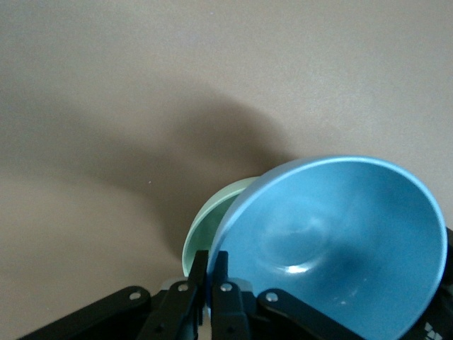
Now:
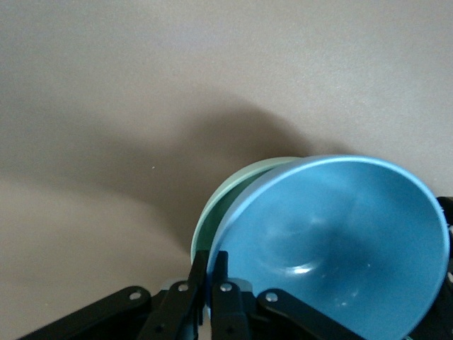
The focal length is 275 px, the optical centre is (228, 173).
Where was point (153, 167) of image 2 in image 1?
[148, 168]
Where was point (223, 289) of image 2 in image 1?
on the gripper
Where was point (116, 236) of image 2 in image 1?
[113, 236]
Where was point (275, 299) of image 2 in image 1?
on the gripper
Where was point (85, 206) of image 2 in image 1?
[83, 207]
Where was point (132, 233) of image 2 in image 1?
[128, 233]
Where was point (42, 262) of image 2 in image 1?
[39, 263]
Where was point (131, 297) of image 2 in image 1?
on the gripper
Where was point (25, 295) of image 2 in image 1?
[22, 296]
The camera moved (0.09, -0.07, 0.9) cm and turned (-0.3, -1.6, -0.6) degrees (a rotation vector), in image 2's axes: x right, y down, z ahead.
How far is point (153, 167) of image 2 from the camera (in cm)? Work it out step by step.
Match in image 1: (148, 168)
Lens distortion: small
Without the rotation = (148, 168) rotated by (0.3, 1.6, 0.6) degrees = (156, 166)
Parallax in x = 156 - 153 = 3 px, too small to triangulate
Estimated depth ≈ 21.5 cm
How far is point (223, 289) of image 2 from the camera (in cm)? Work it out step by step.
Match in image 1: it moves with the camera, so can't triangulate
Estimated depth ≈ 11.7 cm
